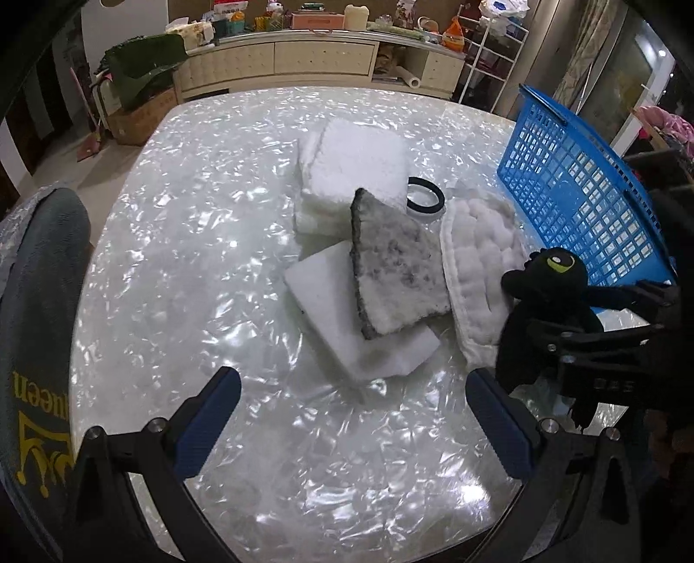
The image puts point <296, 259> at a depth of 0.187 m.
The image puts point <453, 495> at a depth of 0.125 m.
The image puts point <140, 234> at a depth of 0.178 m.
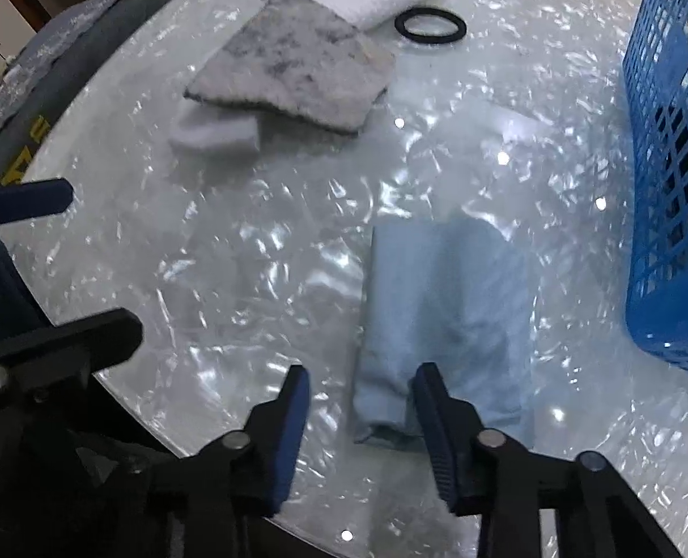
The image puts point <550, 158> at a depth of 0.128 m.
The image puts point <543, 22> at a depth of 0.157 m.
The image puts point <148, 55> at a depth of 0.209 m.
